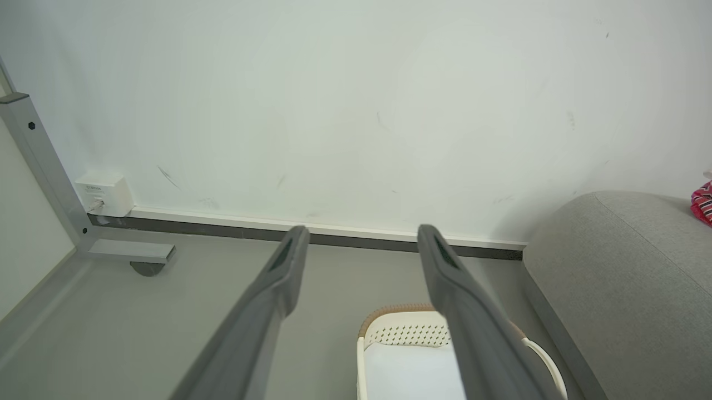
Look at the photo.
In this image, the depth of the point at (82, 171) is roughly 0.62 m.
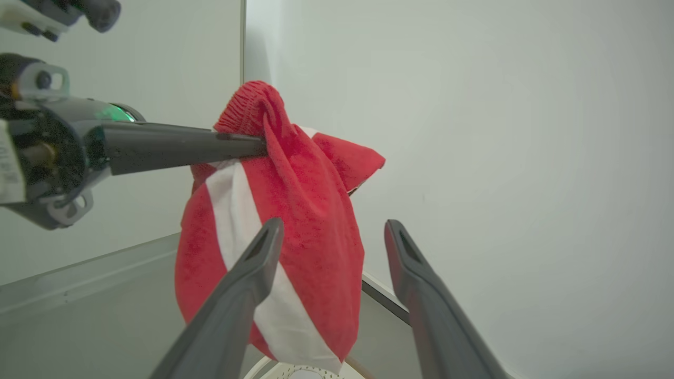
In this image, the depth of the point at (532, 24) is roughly 0.40 m.
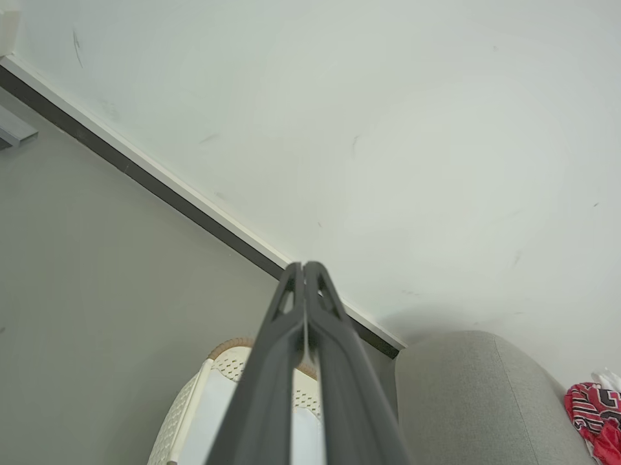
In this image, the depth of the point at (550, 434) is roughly 0.49 m.
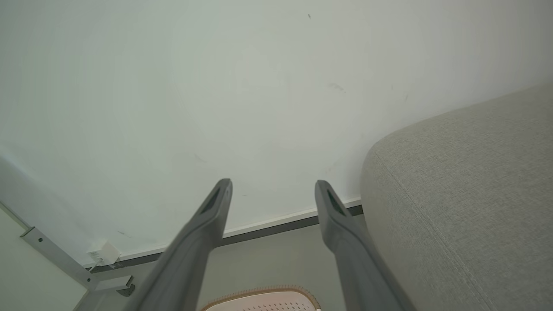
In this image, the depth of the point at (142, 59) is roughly 0.50 m.
